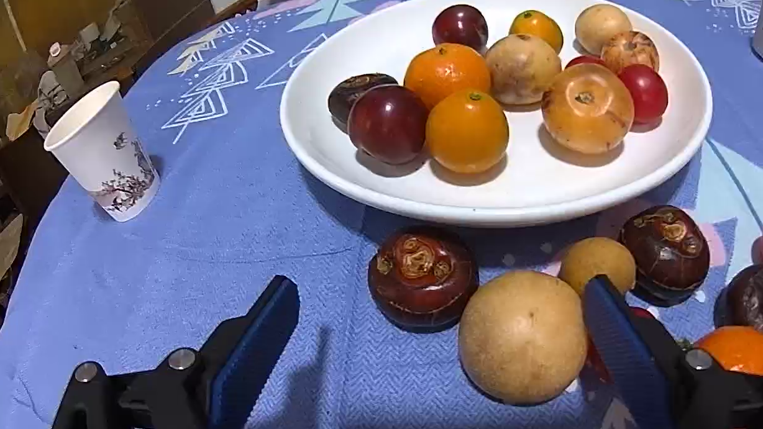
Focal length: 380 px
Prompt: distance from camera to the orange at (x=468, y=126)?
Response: The depth is 0.159 m.

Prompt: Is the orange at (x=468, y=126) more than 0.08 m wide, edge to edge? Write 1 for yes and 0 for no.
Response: 0

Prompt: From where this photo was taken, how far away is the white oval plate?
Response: Somewhere near 0.172 m.

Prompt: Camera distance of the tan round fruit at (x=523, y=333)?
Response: It's roughly 0.105 m from the lens.

